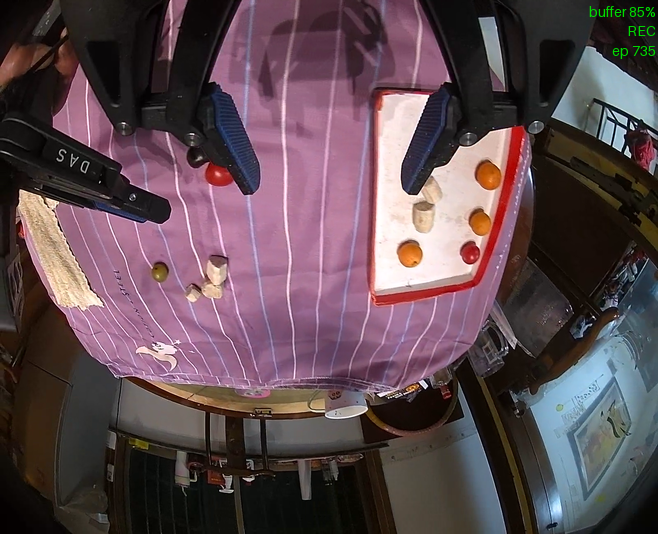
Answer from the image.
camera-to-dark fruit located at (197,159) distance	22 centimetres
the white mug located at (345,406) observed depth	49 centimetres
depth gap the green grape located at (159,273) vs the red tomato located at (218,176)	7 centimetres
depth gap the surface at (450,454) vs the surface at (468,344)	77 centimetres
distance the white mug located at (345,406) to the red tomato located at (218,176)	51 centimetres
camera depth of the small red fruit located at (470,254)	35 centimetres
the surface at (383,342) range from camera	46 centimetres
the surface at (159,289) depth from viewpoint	34 centimetres
